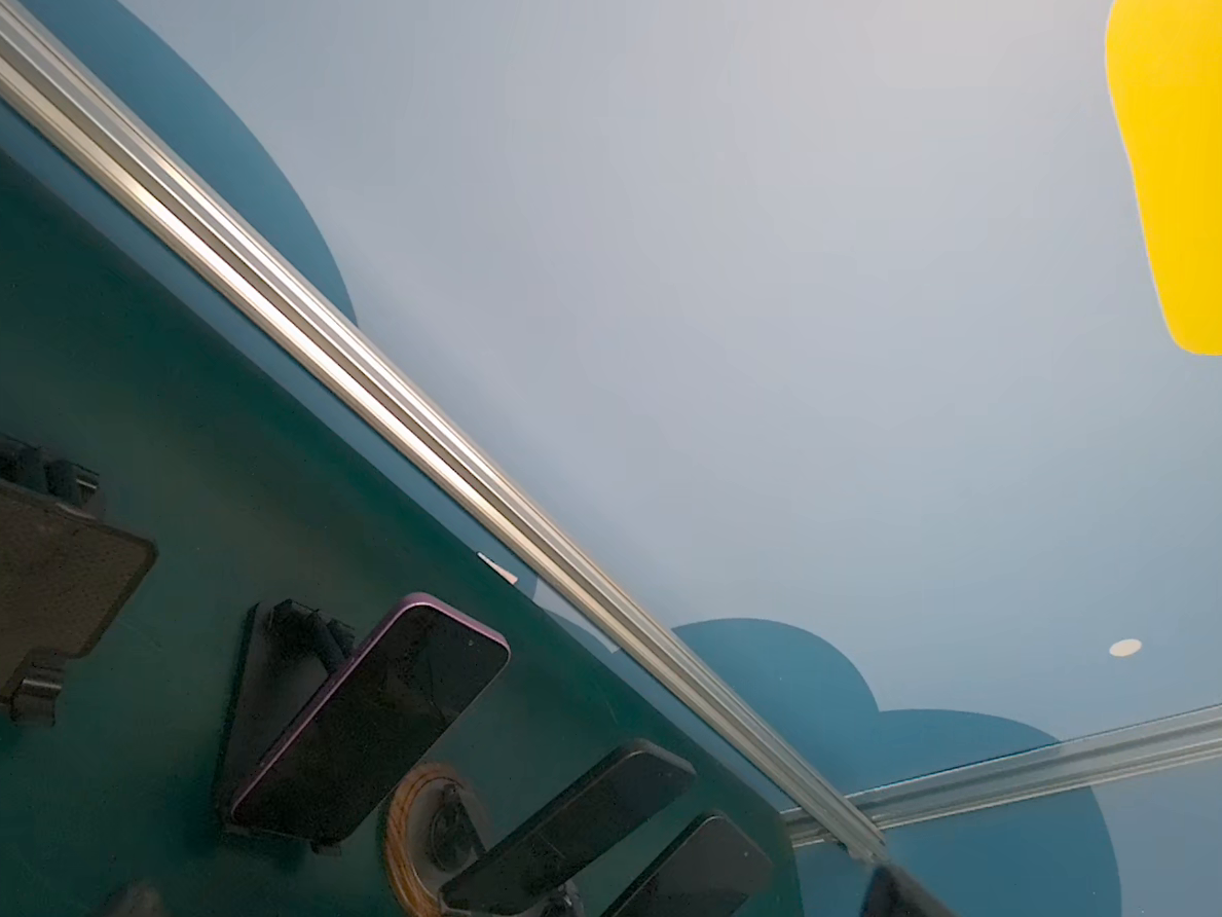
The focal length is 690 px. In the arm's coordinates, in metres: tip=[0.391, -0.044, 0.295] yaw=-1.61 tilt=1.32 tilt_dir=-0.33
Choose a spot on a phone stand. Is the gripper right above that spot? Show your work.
Phone stand: at (297, 643)
Where the gripper would land: below the image
Error right in the image ≈ 0.110 m
Error up in the image ≈ 0.197 m
Image right, in the arm's axes = (cos(yaw), sin(yaw)) = (cos(-1.61), sin(-1.61)) = (-0.039, -0.999)
Image up, in the arm's axes = (-sin(yaw), cos(yaw)) = (0.999, -0.039)
Move = error right * image right + error up * image up = 0.110 * (-0.039, -0.999) + 0.197 * (0.999, -0.039) = (0.193, -0.118) m
Goal = tip + move = (0.391, -0.044) + (0.193, -0.118) = (0.584, -0.162) m
Length of the move = sqrt(0.193^2 + (-0.118)^2) = 0.226 m
Lined up (within 0.02 m)? 0.226 >= 0.02, so no
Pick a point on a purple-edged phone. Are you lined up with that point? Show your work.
Purple-edged phone: at (428, 660)
Where the gripper would land: below the image
Error right in the image ≈ 0.113 m
Error up in the image ≈ 0.142 m
Image right, in the arm's axes = (cos(yaw), sin(yaw)) = (cos(-1.61), sin(-1.61)) = (-0.039, -0.999)
Image up, in the arm's axes = (-sin(yaw), cos(yaw)) = (0.999, -0.039)
Move = error right * image right + error up * image up = 0.113 * (-0.039, -0.999) + 0.142 * (0.999, -0.039) = (0.137, -0.118) m
Goal = tip + move = (0.391, -0.044) + (0.137, -0.118) = (0.528, -0.162) m
Length of the move = sqrt(0.137^2 + (-0.118)^2) = 0.181 m
Lined up (within 0.02 m)? 0.181 >= 0.02, so no
